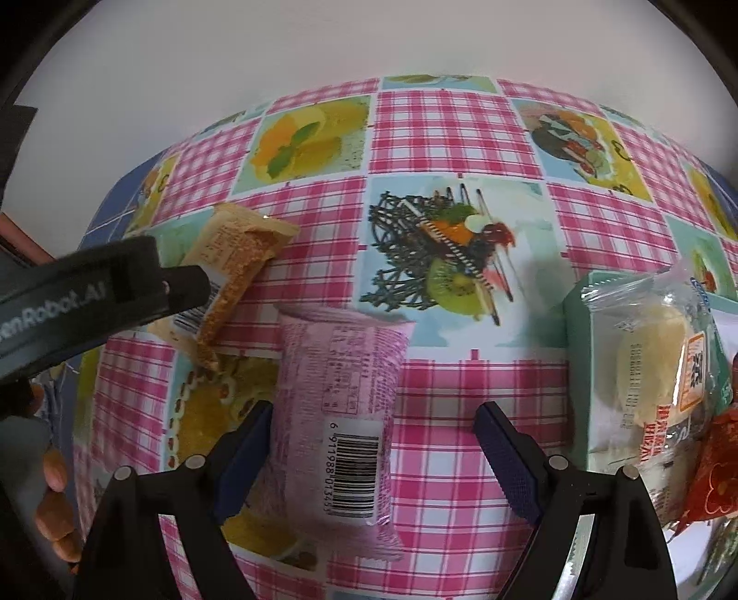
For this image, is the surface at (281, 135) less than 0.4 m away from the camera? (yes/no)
Yes
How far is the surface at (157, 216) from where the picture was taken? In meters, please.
0.225
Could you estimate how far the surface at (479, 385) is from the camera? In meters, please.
0.122
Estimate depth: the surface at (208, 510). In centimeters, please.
5.1
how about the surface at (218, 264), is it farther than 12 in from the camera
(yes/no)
No
